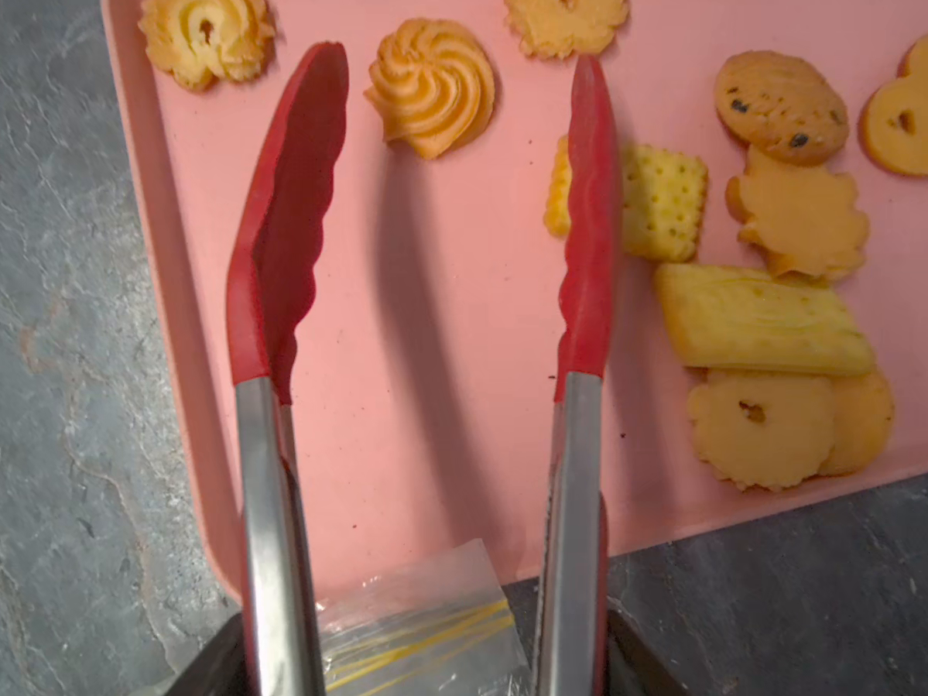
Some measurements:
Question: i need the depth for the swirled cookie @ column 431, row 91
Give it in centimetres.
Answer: Its depth is about 16.2 centimetres.

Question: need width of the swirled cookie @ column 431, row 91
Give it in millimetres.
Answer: Approximately 39 millimetres.

